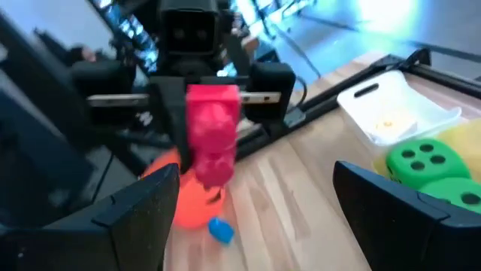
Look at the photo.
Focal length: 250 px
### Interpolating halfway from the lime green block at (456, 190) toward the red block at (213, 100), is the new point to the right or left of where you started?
Left.

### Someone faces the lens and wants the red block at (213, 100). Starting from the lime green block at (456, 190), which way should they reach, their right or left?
Right.

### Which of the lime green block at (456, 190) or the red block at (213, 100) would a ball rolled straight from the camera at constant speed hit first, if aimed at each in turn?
The red block.

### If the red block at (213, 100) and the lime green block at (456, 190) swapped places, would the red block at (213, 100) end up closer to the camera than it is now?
No.

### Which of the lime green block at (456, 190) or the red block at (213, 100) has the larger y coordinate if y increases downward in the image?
The lime green block.

